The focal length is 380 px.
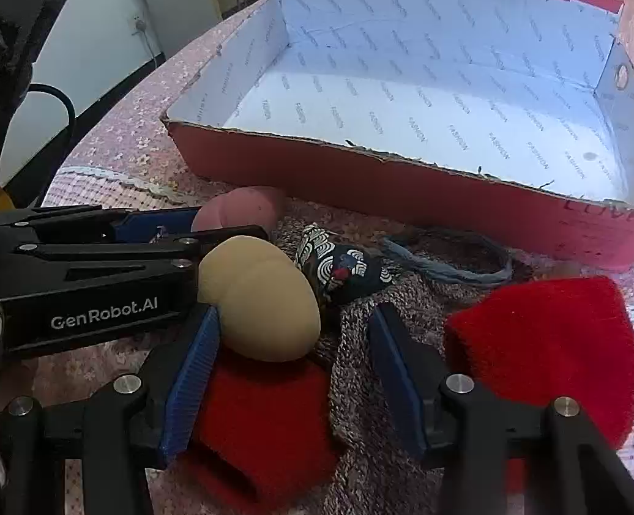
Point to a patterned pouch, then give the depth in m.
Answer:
[338,271], 0.138 m

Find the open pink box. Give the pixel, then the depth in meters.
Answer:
(417, 183), 0.157 meters

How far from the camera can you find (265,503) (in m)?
0.102

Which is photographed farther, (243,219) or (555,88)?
(555,88)

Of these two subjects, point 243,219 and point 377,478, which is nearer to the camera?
point 377,478

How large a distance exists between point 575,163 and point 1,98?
0.275 metres

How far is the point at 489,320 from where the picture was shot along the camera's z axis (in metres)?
0.116

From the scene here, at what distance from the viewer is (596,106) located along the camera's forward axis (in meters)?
0.210

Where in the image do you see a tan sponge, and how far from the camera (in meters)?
(259, 305), 0.114 meters

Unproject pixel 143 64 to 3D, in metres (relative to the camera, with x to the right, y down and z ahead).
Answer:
(-0.719, -0.790, 1.309)

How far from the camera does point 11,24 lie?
6.2 centimetres

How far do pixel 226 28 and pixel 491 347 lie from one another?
435 millimetres

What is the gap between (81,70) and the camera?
105.8 centimetres

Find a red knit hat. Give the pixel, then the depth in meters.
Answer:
(259, 435), 0.109 meters

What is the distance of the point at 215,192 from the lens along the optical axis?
0.221 meters

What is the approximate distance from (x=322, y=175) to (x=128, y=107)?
0.767 ft

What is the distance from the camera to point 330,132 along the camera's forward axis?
0.225 meters

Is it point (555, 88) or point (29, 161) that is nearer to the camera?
point (555, 88)

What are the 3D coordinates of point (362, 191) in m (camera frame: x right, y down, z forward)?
(0.022, -0.031, 0.179)

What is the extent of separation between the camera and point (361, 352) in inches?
4.90

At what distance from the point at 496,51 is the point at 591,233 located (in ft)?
0.561
